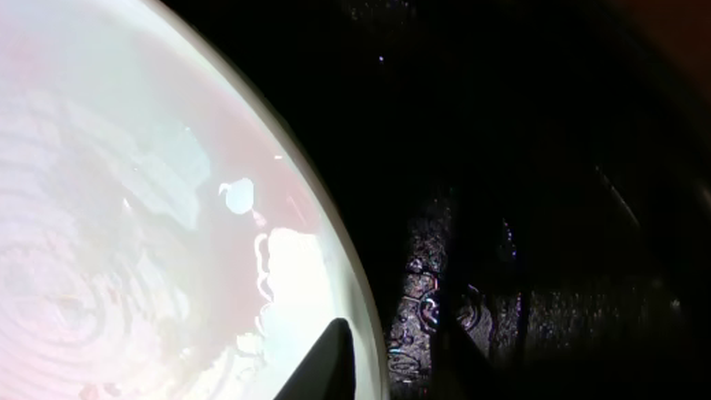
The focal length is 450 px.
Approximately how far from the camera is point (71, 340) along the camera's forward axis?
5.00 inches

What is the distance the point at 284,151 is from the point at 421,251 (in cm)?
3.7

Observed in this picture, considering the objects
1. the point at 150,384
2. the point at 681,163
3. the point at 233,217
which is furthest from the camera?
the point at 150,384

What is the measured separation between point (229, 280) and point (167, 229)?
0.018m

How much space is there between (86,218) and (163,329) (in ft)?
0.111

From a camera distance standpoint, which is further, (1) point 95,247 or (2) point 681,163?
(1) point 95,247

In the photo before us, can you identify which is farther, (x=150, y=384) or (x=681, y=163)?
(x=150, y=384)

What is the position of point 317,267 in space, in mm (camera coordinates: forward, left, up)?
(101, 8, -15)

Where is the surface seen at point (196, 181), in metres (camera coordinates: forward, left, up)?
(0.100, 0.035, 0.004)

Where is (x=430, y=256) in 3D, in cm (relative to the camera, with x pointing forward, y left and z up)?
(9.8, -1.7, -1.3)

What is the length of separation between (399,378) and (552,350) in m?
0.038

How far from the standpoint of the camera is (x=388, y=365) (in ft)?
0.361

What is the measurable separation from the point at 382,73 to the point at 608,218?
54 millimetres

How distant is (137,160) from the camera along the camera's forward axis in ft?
0.330

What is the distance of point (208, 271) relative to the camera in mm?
108

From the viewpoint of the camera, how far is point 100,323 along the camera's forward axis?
12.2 cm

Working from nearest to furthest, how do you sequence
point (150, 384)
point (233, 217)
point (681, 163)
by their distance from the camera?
point (681, 163)
point (233, 217)
point (150, 384)

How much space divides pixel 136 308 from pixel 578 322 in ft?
0.355

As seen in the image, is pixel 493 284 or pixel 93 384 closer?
pixel 493 284

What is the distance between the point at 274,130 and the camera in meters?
0.091

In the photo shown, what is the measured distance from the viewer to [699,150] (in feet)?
0.259

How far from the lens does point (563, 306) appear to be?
9.7cm

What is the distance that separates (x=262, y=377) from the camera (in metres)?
0.118
